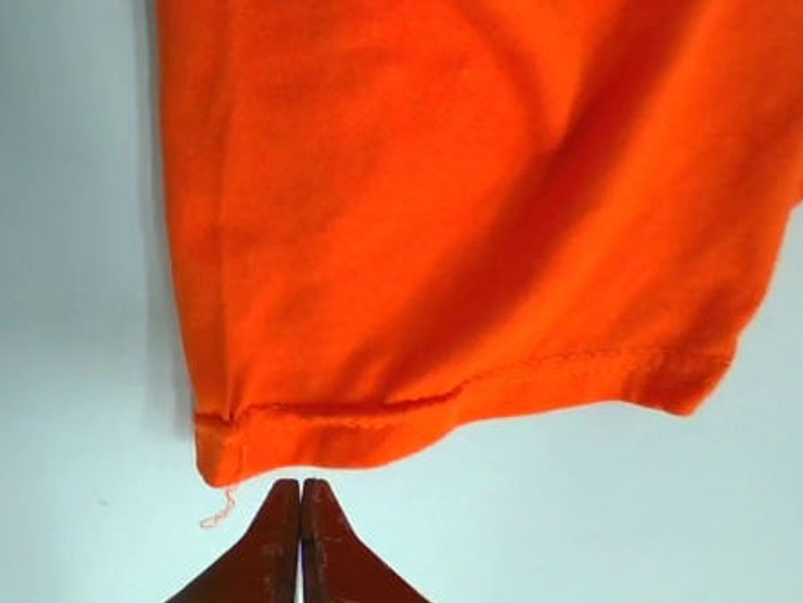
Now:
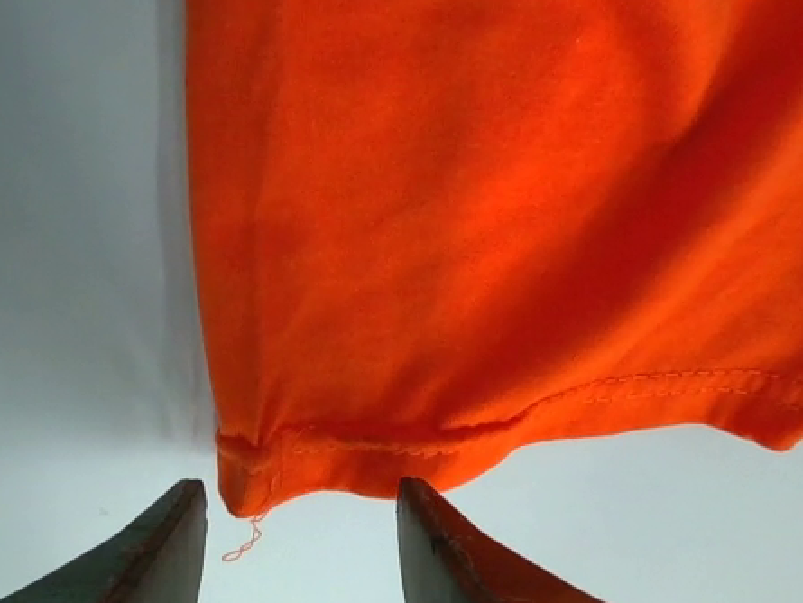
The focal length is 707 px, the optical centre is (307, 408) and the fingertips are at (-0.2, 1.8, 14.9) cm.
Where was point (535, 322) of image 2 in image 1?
[459, 308]
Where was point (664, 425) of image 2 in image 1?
[587, 402]
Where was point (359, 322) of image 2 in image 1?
[310, 312]
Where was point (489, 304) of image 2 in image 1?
[419, 293]
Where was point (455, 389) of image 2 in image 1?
[396, 368]
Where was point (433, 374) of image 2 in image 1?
[377, 357]
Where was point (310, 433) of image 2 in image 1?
[275, 412]
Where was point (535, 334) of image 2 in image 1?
[460, 319]
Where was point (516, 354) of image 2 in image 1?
[446, 337]
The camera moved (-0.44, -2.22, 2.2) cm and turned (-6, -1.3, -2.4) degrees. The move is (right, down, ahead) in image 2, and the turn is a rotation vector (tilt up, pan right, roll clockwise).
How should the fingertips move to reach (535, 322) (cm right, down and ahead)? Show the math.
Match in image 1: (459, 308)
Lens distortion: small
Corrected for the turn = (459, 308) rotated by (6, 1.3, 2.4) degrees = (485, 237)
Shift in y = 237 - 322 = -85 px
Pixels from centre = 237 - 408 = -171 px
Depth = (focal length * move down - pixels from centre * move ahead) / shift = (707 * (-2.22) - (-171) * 2.2) / (-85) = (-1569.54 - (-376.2)) / (-85) = -1193.34 / (-85) = 14.0 cm
Right of the camera = (x - centre x) * depth / focal length = (535 - 307) * 14.0 / 707 = 4.5 cm
Down from the camera = (y - centre y) * depth / focal length = (322 - 408) * 14.0 / 707 = -1.7 cm
From the fingertips = (right, down, depth) - fingertips = (4.5, -1.7, 14.0) - (-0.2, 1.8, 14.9) = (4.7, -3.5, -0.9) cm
Between the fingers? no
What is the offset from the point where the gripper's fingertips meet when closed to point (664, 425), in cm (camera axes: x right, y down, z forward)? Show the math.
Match in image 1: (587, 402)
Lens distortion: small
Corrected for the turn = (587, 402) rotated by (6, 1.3, 2.4) degrees = (609, 340)
Shift in y = 340 - 425 = -85 px
Pixels from centre = 340 - 408 = -68 px
Depth = (focal length * move down - pixels from centre * move ahead) / shift = (707 * (-2.22) - (-68) * 2.2) / (-85) = (-1569.54 - (-149.6)) / (-85) = -1419.94 / (-85) = 16.7 cm
Right of the camera = (x - centre x) * depth / focal length = (664 - 307) * 16.7 / 707 = 8.4 cm
Down from the camera = (y - centre y) * depth / focal length = (425 - 408) * 16.7 / 707 = 0.4 cm
From the fingertips = (right, down, depth) - fingertips = (8.4, 0.4, 16.7) - (-0.2, 1.8, 14.9) = (8.6, -1.4, 1.8) cm
Between the fingers? no
